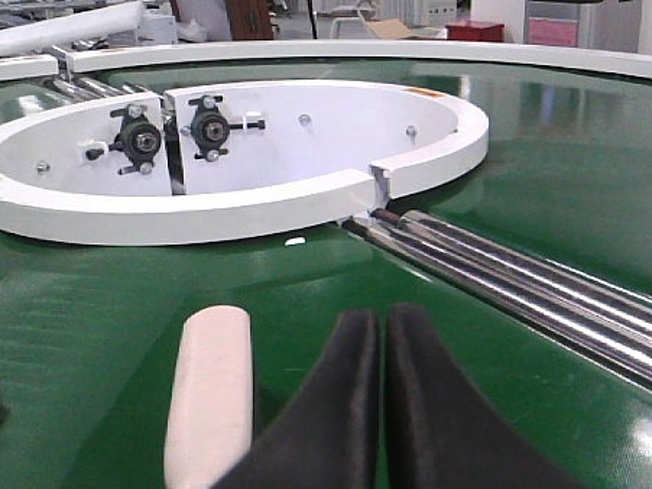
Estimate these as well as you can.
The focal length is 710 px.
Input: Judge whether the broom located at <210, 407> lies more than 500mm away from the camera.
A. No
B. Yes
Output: A. No
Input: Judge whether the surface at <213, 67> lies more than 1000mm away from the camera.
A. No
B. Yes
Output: B. Yes
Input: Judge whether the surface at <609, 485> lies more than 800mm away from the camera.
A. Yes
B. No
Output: B. No
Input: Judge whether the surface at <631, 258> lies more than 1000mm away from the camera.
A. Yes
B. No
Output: B. No
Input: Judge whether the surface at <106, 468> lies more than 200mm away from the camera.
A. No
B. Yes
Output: B. Yes
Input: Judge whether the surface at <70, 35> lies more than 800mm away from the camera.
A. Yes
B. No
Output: A. Yes
